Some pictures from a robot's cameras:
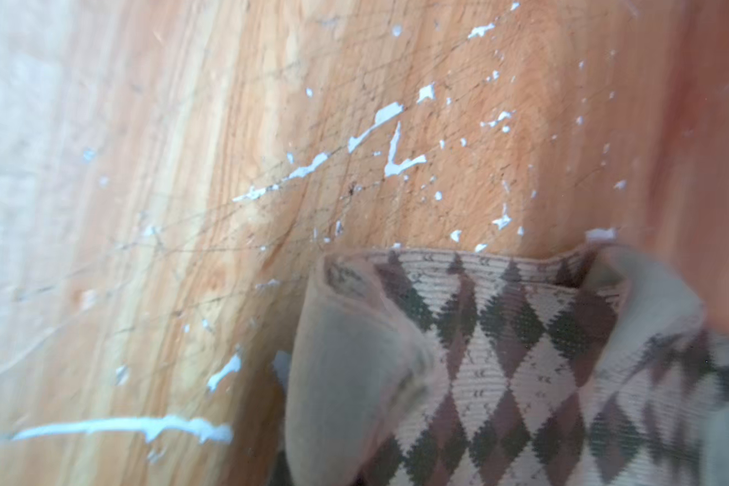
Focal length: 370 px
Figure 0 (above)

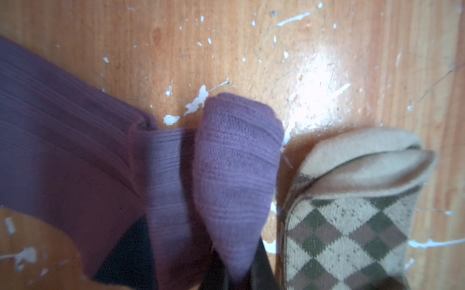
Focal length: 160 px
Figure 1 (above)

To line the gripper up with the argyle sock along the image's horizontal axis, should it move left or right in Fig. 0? right
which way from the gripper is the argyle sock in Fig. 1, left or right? right
